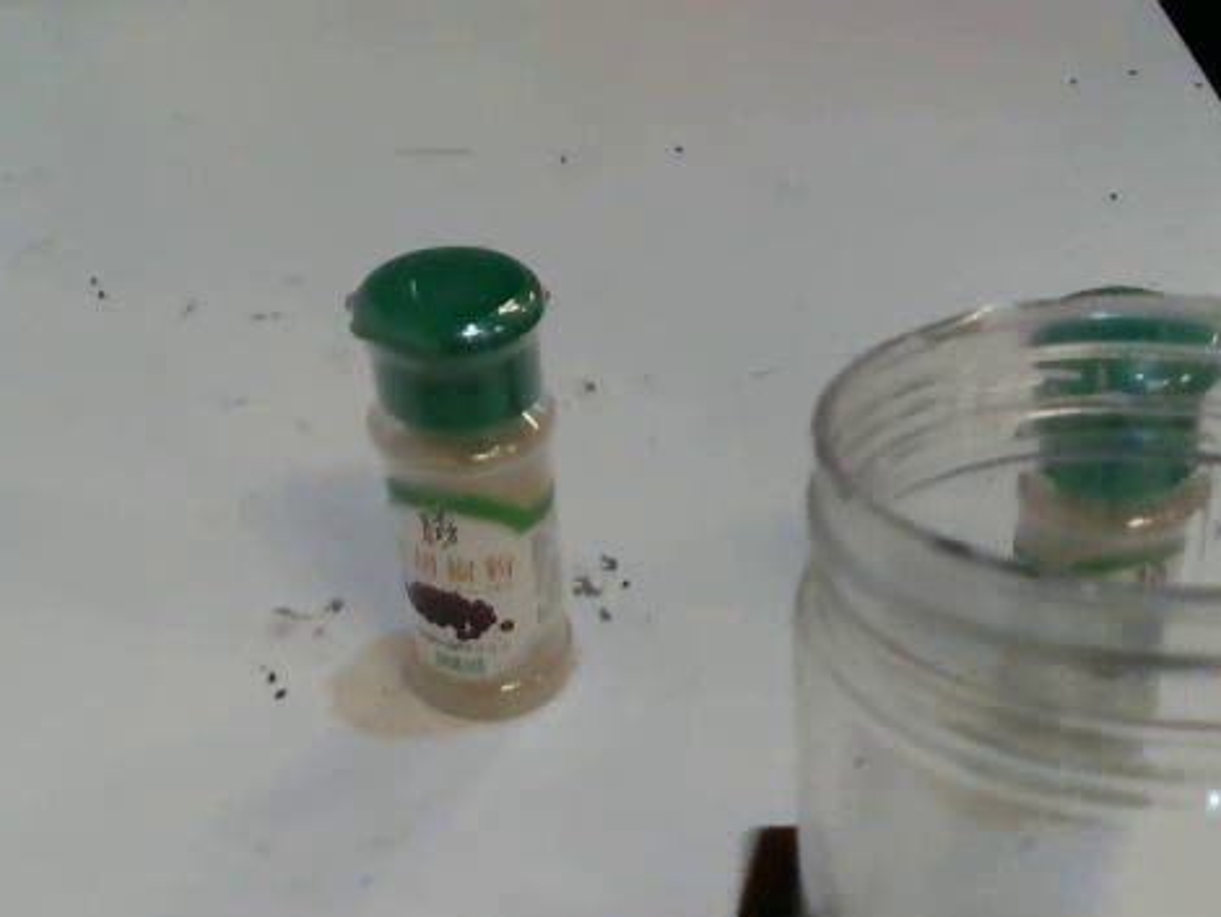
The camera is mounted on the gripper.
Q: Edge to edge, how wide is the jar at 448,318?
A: Roughly 3.4 cm.
